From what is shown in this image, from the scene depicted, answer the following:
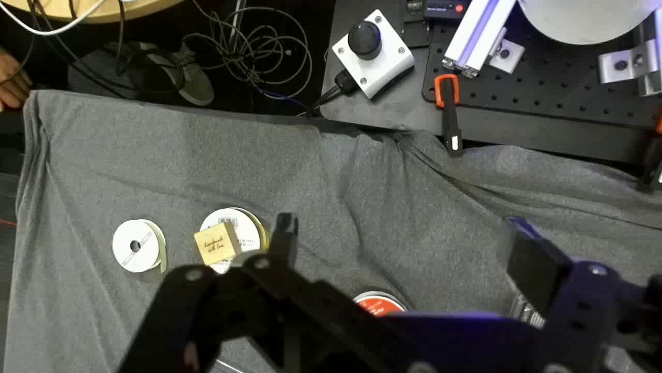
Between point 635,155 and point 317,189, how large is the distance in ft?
1.314

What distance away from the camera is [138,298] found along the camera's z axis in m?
0.624

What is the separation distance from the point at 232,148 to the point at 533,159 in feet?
1.360

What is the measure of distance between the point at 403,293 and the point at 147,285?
411 millimetres

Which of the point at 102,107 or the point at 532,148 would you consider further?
the point at 102,107

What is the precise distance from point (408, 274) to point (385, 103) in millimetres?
239

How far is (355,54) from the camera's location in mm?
498

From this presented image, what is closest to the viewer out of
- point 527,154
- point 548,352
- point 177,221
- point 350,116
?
point 548,352

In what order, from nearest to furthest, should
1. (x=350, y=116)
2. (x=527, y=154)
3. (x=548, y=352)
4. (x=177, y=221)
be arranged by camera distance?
(x=548, y=352), (x=527, y=154), (x=350, y=116), (x=177, y=221)

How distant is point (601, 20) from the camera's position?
42.6 cm

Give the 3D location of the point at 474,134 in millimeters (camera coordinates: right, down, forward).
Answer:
(188, -70, 498)

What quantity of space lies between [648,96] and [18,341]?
3.410 ft

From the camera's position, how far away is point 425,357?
0.072m

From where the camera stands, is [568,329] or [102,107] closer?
[568,329]

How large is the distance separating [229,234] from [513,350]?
49.1cm

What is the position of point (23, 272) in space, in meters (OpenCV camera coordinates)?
(-0.542, 0.148, 0.669)

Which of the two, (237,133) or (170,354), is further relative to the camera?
(237,133)

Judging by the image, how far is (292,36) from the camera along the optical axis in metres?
1.299

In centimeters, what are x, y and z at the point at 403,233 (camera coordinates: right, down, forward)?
(10.0, 6.3, 52.7)

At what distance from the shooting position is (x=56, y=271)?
65.8 cm

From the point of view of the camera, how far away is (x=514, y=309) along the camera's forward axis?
1.636 feet

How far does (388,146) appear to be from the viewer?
523mm

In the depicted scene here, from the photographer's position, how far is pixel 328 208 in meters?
0.548
